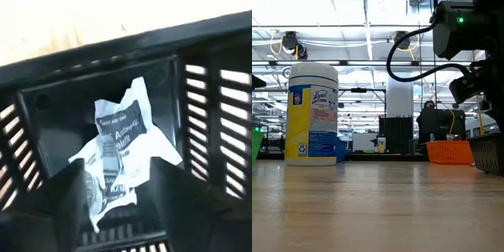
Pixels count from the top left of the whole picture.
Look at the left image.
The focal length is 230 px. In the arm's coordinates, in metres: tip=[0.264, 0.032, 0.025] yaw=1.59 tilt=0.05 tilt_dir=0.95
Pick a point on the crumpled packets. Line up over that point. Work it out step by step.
Crumpled packets: pixel (111, 178)
Spot straight below the gripper: (113, 148)
Gap right in the picture ~ 0.000 m
Gap up in the picture ~ -0.019 m
Picture right, in the arm's axes = (cos(yaw), sin(yaw)) = (cos(1.59), sin(1.59)) = (-0.019, 1.000)
Picture up, in the arm's axes = (-sin(yaw), cos(yaw)) = (-1.000, -0.019)
Move = gap right * picture right + gap up * picture up = 0.000 * (-0.019, 1.000) + (-0.019) * (-1.000, -0.019) = (0.019, 0.000) m
New position = tip + move = (0.264, 0.032) + (0.019, 0.000) = (0.283, 0.032) m
Distance to move = sqrt(0.019**2 + 0.000**2) = 0.019 m
Lined up to begin with (within 0.02 m)? 0.019 < 0.02, so yes
